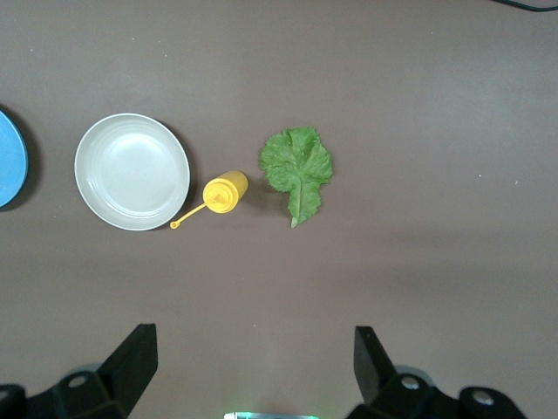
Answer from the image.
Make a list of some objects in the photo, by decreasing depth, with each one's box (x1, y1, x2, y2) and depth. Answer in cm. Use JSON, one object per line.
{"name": "white plate", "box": [74, 113, 190, 230], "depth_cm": 58.4}
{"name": "blue plate", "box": [0, 112, 28, 207], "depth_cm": 57.7}
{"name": "green lettuce leaf", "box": [260, 127, 332, 228], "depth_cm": 56.5}
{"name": "yellow squeeze bottle", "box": [170, 170, 248, 229], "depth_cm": 43.8}

